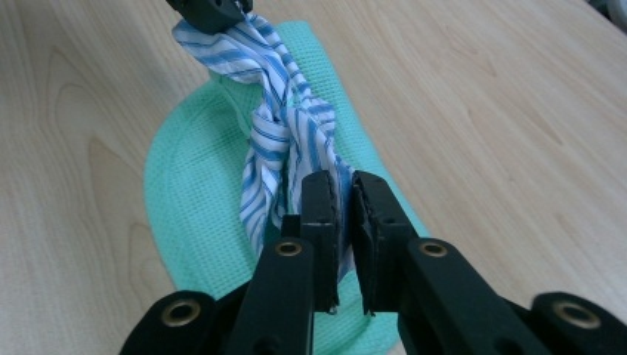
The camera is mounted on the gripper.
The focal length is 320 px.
**Question:** Roughly how far is the surface at (x=414, y=120) from the cloth at (x=286, y=124) in the actual scene? Answer in a sentence.
**Answer:** I'd say 14.1 centimeters.

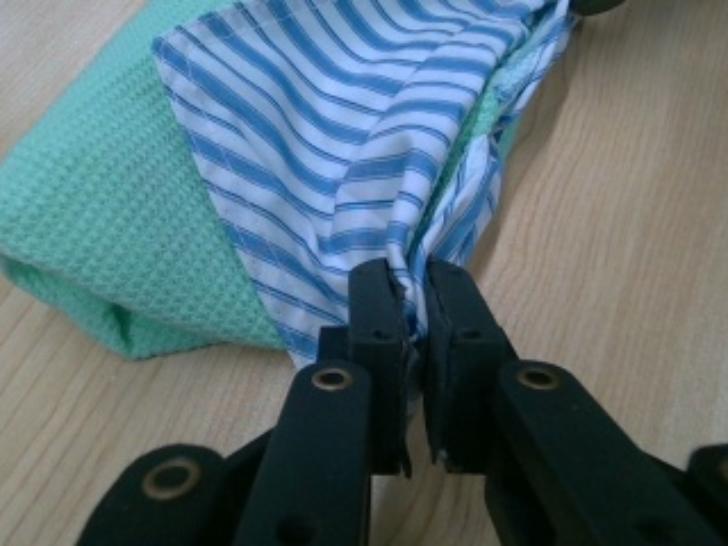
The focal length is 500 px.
**Question:** Roughly how far is the surface at (x=447, y=456) from the green waffle towel at (x=85, y=214) in the actual scene? Answer in a sentence.
**Answer:** I'd say 9.0 centimeters.

